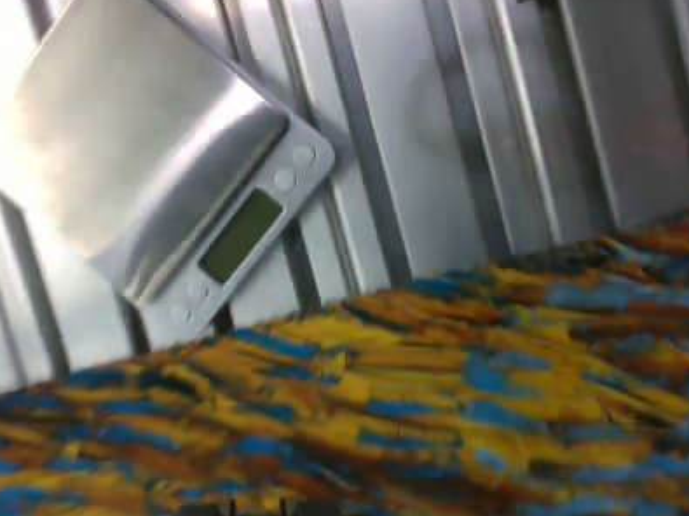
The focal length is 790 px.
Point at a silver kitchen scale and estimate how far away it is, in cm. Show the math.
Location: (143, 147)
Opposite edges: (29, 62), (264, 253)
Apparent span = √((264 − 29)² + (253 − 62)²) = 303 px
Physical span ≈ 10.9 cm
Depth = focal length × physical span / apparent span = 790 × 10.9 / 303 = 28.4 cm
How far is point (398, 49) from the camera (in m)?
0.292
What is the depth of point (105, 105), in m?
0.287
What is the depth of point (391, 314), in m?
0.304
